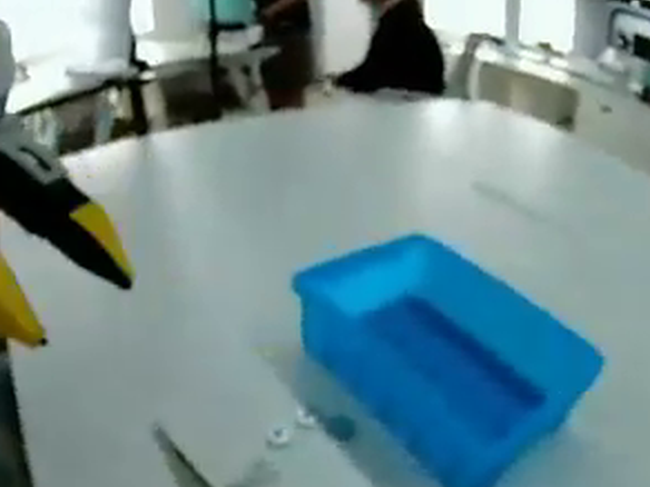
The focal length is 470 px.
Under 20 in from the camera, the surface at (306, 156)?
no
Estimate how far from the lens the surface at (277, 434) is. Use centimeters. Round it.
25 cm from the camera.
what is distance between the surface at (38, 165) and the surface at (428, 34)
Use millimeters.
Roughly 2083 mm in a straight line.
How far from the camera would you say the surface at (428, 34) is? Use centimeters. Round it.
Roughly 197 cm from the viewpoint.
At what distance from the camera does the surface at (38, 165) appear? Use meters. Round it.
About 0.21 m from the camera.
